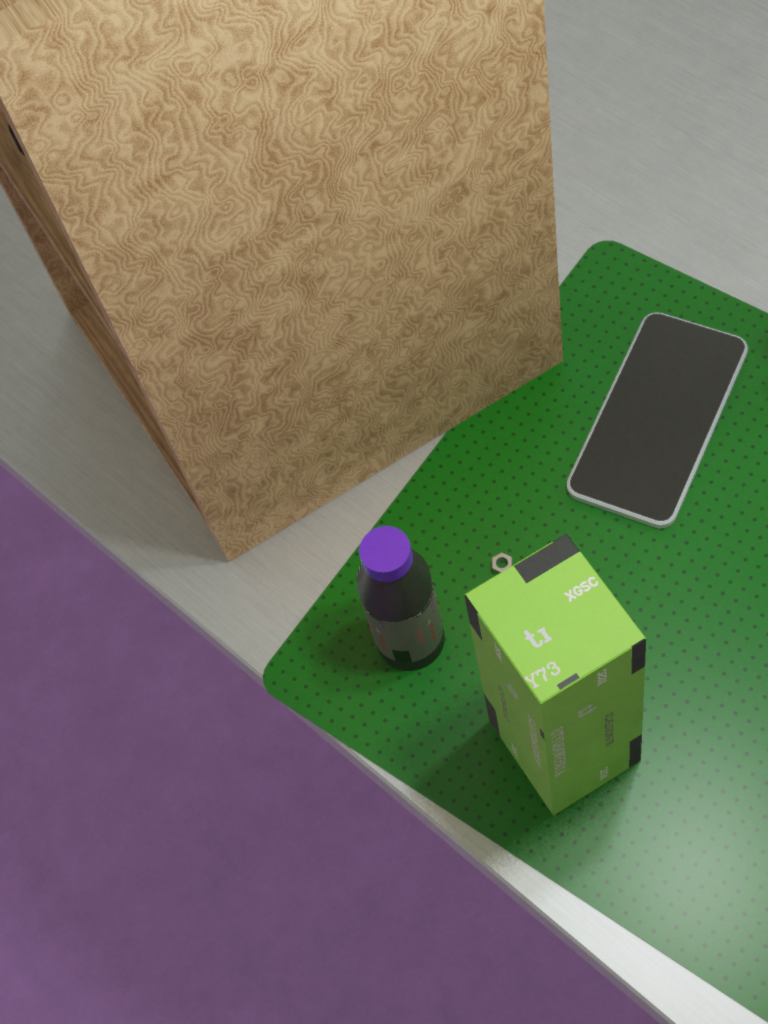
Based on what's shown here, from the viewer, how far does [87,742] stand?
5.941 feet

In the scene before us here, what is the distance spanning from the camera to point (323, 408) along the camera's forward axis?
3.278 ft

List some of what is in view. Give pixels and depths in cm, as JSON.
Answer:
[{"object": "box", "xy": [560, 672], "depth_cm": 80.6}]

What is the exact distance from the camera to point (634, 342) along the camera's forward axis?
3.644 feet

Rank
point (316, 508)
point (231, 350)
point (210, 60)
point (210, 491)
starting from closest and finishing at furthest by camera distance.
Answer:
1. point (210, 60)
2. point (231, 350)
3. point (210, 491)
4. point (316, 508)

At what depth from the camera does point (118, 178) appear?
752 millimetres

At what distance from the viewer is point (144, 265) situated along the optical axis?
80.8 cm

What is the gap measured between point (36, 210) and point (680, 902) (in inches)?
21.87

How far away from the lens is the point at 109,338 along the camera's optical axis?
115.9 centimetres

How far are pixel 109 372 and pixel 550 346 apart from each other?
31.9cm

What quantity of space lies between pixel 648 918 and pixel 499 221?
1.391 feet

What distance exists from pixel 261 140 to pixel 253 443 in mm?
247

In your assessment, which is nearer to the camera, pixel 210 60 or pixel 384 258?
pixel 210 60

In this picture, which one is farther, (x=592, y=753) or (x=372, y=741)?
(x=372, y=741)

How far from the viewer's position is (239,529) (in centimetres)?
105.5

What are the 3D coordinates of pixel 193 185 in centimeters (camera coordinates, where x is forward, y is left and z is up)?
(78.3, 9.5, 16.2)

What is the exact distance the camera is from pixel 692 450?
3.493 feet

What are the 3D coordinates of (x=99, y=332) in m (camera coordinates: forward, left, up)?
(1.163, 0.210, 0.132)
